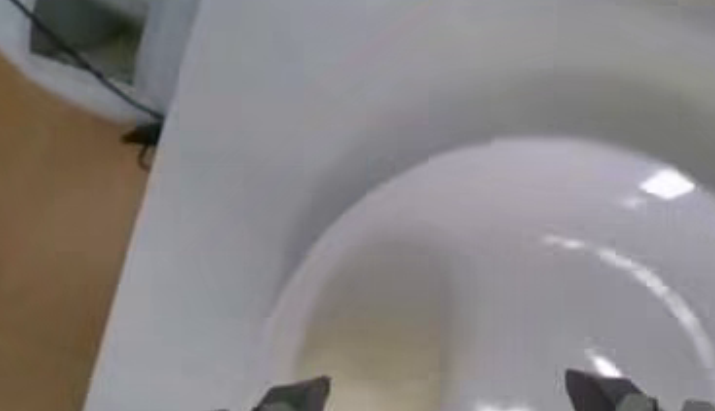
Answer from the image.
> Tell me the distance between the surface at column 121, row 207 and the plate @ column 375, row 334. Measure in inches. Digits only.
38.3
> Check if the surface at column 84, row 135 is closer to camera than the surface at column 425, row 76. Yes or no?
no
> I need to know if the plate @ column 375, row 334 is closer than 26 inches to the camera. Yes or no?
yes
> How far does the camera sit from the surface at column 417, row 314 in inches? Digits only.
14.0
